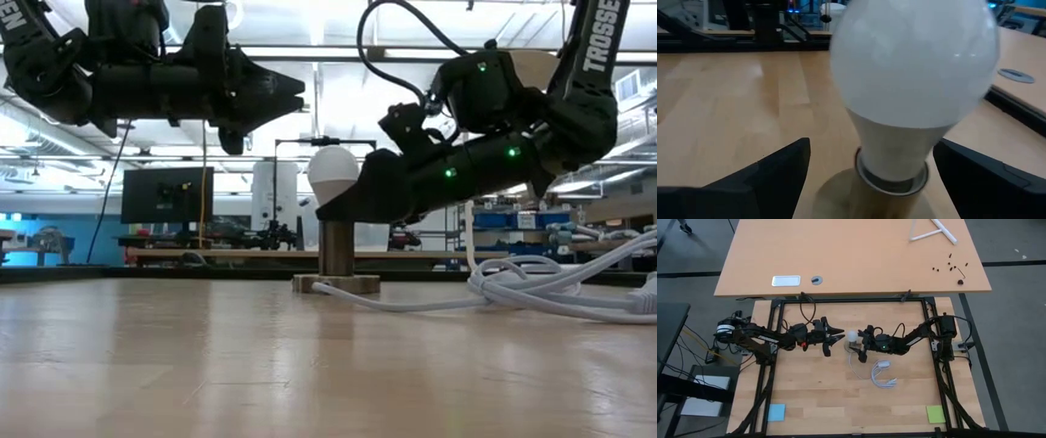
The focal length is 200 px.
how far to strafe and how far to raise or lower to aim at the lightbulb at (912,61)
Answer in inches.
right: 0.3 inches and up: 1.9 inches
